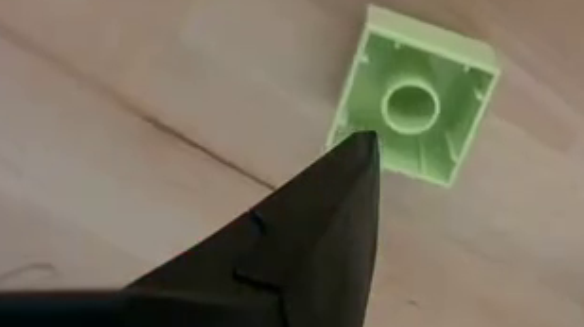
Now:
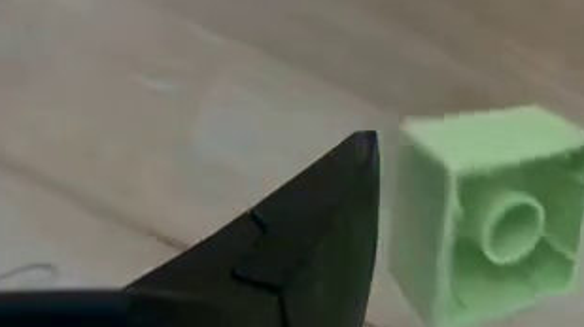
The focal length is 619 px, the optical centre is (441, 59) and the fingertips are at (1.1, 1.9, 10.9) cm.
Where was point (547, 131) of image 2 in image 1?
[474, 49]
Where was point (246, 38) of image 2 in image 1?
out of view
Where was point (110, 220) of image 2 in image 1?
[102, 98]
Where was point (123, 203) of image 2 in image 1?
[116, 83]
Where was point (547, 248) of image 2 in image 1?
[443, 143]
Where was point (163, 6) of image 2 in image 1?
out of view
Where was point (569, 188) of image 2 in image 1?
[472, 102]
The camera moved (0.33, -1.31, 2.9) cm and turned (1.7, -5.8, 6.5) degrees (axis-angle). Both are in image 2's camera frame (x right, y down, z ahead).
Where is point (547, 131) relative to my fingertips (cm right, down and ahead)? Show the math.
Same point in image 1: (474, 49)
Lens distortion: small
With the camera's turn undone = (474, 49) rotated by (-1.7, 5.8, -6.5) degrees = (537, 60)
Disparity in y = 60 - 131 = -71 px
Pixels from centre = 60 - 59 = 1 px
Depth = (focal length × move down - pixels from centre × move ahead) / disparity = (619 × (-1.31) - 1 × 2.9) / (-71) = (-810.89 - 2.9) / (-71) = -813.79 / (-71) = 11.5 cm
Right of the camera = (x - centre x) × depth / focal length = (547 - 441) × 11.5 / 619 = 2.0 cm
Down from the camera = (y - centre y) × depth / focal length = (131 - 59) × 11.5 / 619 = 1.3 cm
Offset = (right, down, depth) - fingertips = (2.0, 1.3, 11.5) - (1.1, 1.9, 10.9) = (0.9, -0.6, 0.6) cm
Between the fingers? maybe
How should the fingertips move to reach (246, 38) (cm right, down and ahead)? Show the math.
Same point in image 1: out of view, so can't triangulate
Estimated depth ≈ 12.6 cm
Right of the camera = (x - centre x) × depth / focal length = (246 - 441) × 12.6 / 619 = -4.0 cm
Down from the camera = (y - centre y) × depth / focal length = (38 - 59) × 12.6 / 619 = -0.4 cm
Offset = (right, down, depth) - fingertips = (-4.0, -0.4, 12.6) - (1.1, 1.9, 10.9) = (-5.1, -2.3, 1.7) cm
Between the fingers? no
